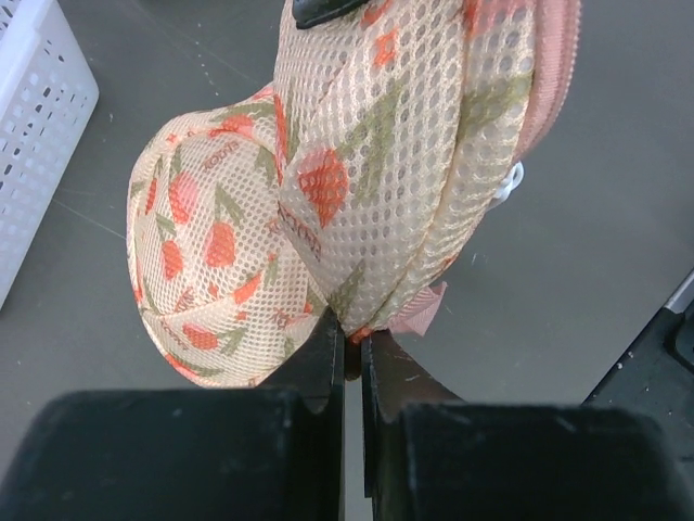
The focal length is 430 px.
Of the two, the spot at pixel (373, 104) and the spot at pixel (574, 316), which one is farther back? spot at pixel (574, 316)
How far does the spot at pixel (628, 275) lie from the point of view of this shot? Give it in millimetres. Roughly is fine. Leave out the unit. 274
The spot at pixel (551, 114) — depth? Give it in millimetres. Roughly is fine. Leave out the unit. 80
When you look at this photo, can you tell me which of the two, the spot at pixel (108, 38) or the spot at pixel (578, 265), is positioned farther away from the camera that took it? spot at pixel (108, 38)
Give me the depth of the spot at pixel (5, 237). Give it in millimetres. Roughly is fine. Leave out the unit. 259
What's the length of the vector from the spot at pixel (5, 237) to the spot at pixel (574, 316)? Give it in millimetres. Roughly is fine. Leave out the unit. 360
Report the point-to-point distance between the spot at pixel (373, 104) and the spot at pixel (551, 114). Give it in millimetres. Roughly is fine. Leave out the unit. 34
